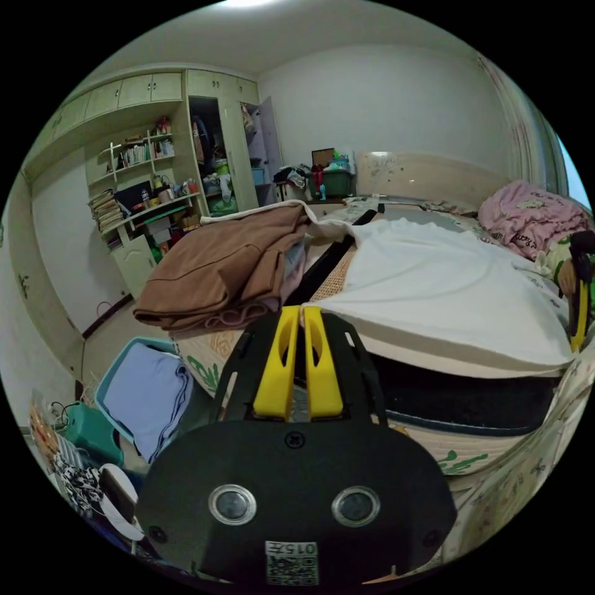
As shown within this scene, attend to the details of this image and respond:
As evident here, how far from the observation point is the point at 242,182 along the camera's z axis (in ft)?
8.702

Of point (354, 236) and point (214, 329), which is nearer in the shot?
point (214, 329)

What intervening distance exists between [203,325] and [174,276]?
137mm

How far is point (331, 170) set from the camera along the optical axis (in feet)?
7.172

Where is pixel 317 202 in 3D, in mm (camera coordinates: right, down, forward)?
(272, -1548, 2401)

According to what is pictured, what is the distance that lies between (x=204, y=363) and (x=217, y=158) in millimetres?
3272

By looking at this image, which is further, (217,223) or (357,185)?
(357,185)

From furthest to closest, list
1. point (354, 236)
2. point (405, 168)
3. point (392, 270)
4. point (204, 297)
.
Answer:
point (405, 168)
point (354, 236)
point (392, 270)
point (204, 297)

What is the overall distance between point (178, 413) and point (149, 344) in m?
0.500

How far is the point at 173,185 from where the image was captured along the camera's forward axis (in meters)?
2.017

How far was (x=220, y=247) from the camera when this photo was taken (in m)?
0.340

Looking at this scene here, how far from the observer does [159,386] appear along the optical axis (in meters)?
0.503

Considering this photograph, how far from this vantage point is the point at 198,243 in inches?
15.92

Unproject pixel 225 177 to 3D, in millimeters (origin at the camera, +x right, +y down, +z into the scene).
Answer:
(-1227, -2100, 2288)

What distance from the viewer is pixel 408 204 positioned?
5.980 feet

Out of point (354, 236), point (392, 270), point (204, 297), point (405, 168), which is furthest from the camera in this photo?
point (405, 168)

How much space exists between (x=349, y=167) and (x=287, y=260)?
2.995 metres

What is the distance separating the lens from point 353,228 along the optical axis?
594 millimetres

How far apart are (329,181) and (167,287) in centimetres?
283.5

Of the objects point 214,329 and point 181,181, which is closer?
point 214,329

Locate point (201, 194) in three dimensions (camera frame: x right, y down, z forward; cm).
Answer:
(-151.8, -170.2, 214.9)

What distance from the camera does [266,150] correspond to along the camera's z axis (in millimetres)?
2842

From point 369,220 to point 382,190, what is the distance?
2032 mm
